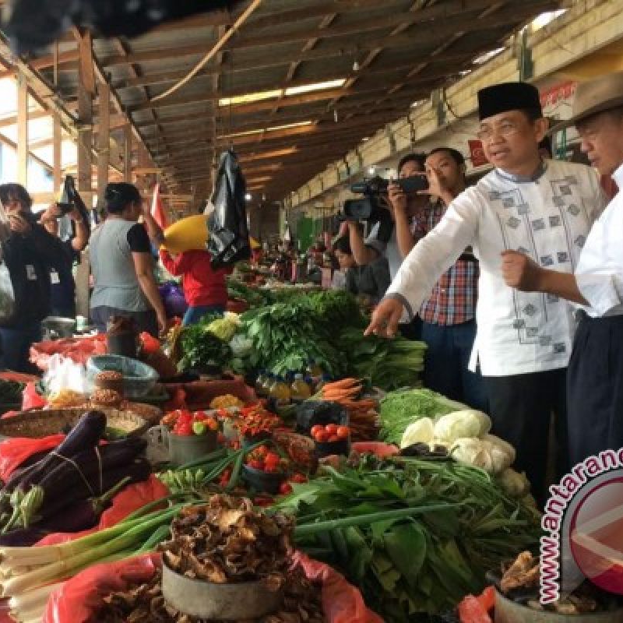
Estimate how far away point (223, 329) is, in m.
4.895
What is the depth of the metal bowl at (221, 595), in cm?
118.4
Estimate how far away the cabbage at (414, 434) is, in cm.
291.2
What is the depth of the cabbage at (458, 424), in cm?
273.2
